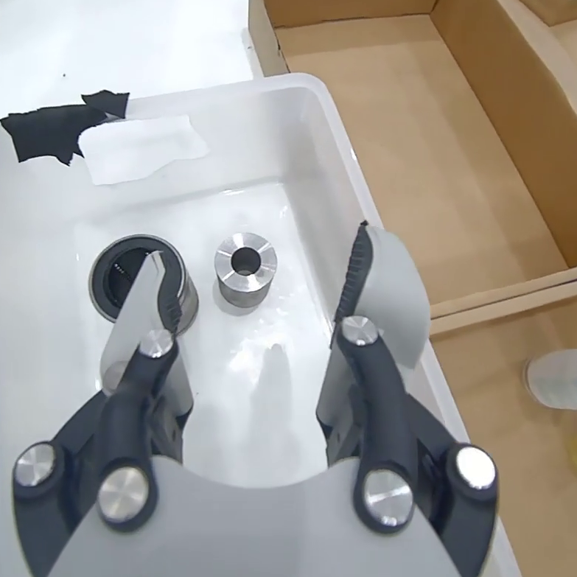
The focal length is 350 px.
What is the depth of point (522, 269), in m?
0.276
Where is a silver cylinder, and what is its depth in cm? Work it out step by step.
Position in the image: (245, 258)
Edges: (215, 270), (276, 270)
Apparent span = 276 - 215 = 61 px
Physical span ~ 3.7 cm
Distance from the camera = focal length * physical span / apparent span = 350 * 3.7 / 61 = 21.2 cm
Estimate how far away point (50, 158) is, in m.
0.205
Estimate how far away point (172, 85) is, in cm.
32.3
